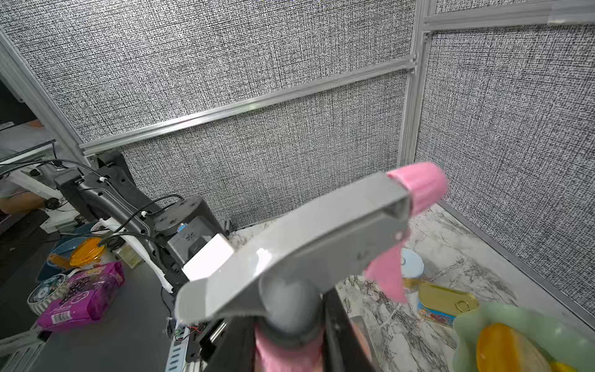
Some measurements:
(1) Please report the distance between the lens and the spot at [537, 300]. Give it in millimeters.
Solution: 430 mm
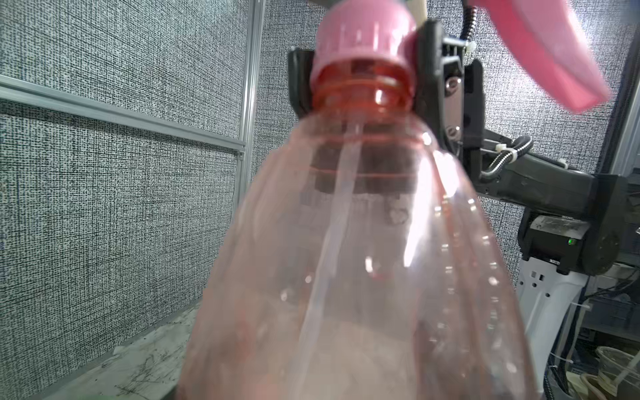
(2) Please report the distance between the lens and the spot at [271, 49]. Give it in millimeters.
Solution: 746 mm
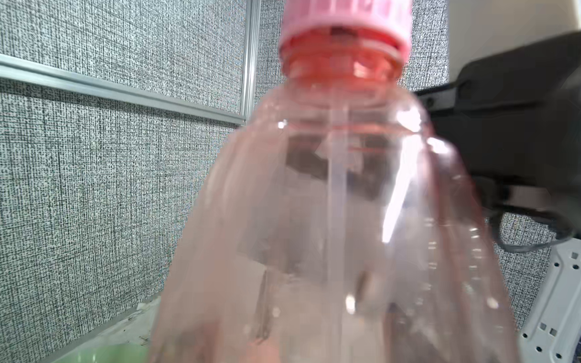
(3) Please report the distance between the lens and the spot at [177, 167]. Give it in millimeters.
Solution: 605 mm
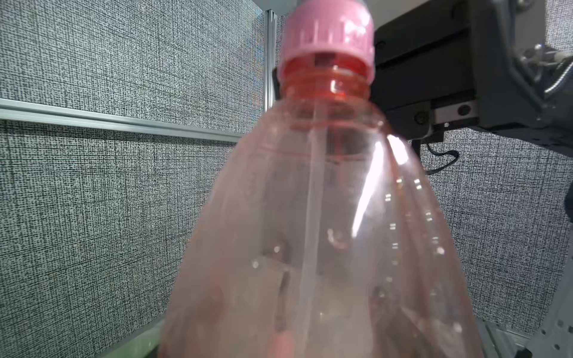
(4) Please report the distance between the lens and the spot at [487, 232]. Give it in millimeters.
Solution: 515 mm
